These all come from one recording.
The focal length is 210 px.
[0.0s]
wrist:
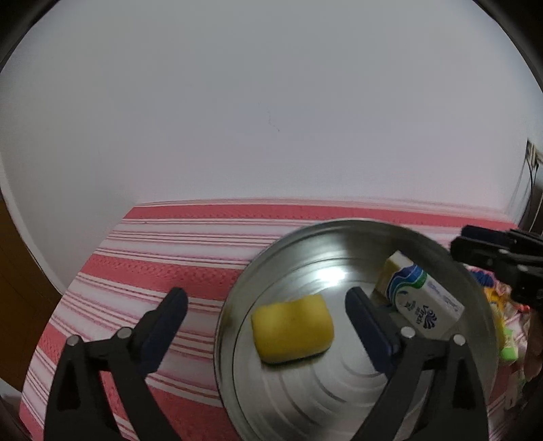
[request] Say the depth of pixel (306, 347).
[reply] 13.0 centimetres
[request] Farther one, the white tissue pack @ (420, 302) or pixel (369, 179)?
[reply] pixel (369, 179)
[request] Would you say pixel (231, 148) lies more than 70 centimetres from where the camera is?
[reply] no
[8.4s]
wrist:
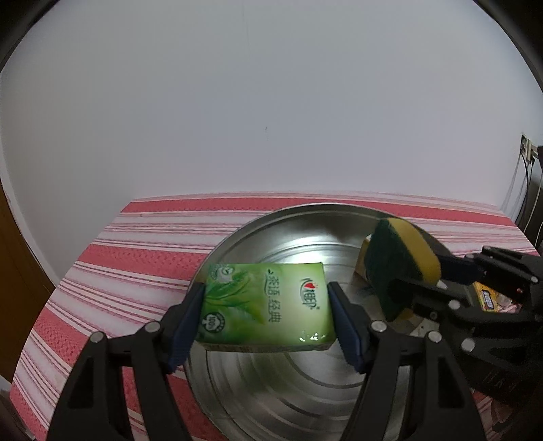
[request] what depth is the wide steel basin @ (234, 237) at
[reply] 18.6 centimetres
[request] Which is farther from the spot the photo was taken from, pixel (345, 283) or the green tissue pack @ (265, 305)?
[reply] pixel (345, 283)
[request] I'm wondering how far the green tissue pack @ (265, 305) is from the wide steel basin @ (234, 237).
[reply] 10.1 centimetres
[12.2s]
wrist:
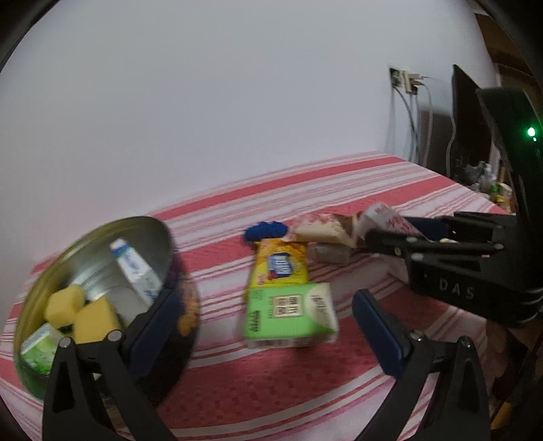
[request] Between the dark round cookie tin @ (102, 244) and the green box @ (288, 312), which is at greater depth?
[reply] the dark round cookie tin
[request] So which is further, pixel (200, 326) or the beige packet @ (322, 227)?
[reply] the beige packet @ (322, 227)
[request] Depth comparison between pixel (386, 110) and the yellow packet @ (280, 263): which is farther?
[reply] pixel (386, 110)
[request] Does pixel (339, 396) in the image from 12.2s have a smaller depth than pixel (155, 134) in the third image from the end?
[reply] yes
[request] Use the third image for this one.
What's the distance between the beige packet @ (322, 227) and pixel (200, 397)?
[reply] 18.1 centimetres
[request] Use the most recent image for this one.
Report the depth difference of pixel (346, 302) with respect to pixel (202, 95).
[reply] -14.8 centimetres
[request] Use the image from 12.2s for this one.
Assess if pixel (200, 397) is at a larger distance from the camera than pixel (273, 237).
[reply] no
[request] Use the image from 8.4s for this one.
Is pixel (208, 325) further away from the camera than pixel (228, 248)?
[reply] no
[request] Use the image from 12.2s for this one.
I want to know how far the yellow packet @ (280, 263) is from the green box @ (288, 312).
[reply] 5.9 centimetres
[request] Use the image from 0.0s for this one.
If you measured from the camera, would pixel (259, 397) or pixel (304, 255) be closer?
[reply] pixel (259, 397)
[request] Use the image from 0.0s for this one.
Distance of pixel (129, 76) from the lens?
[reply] 22.8 centimetres
